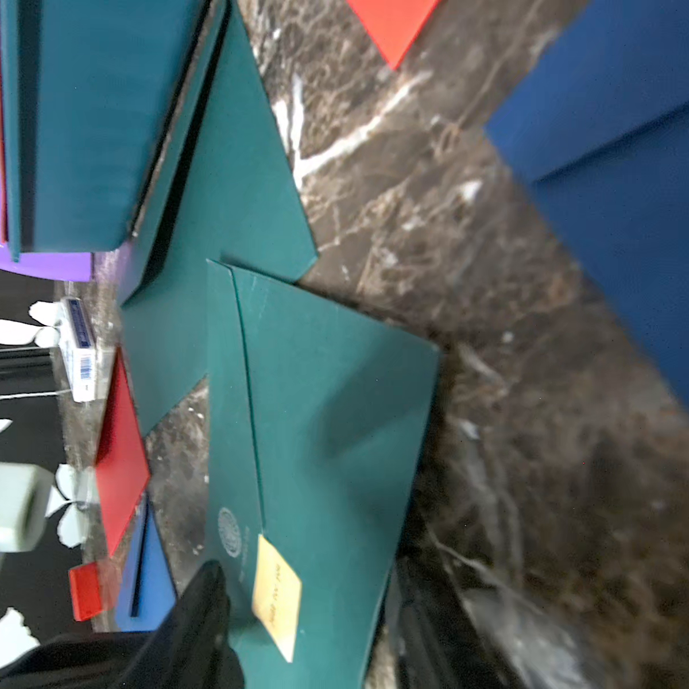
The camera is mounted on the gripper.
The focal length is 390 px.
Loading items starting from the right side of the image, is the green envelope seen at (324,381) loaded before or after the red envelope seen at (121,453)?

before

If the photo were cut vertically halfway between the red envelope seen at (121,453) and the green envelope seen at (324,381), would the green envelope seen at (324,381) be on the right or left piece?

right

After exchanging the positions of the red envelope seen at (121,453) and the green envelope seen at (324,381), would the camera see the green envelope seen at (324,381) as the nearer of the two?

no

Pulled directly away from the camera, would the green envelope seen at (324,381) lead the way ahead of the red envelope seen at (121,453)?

no

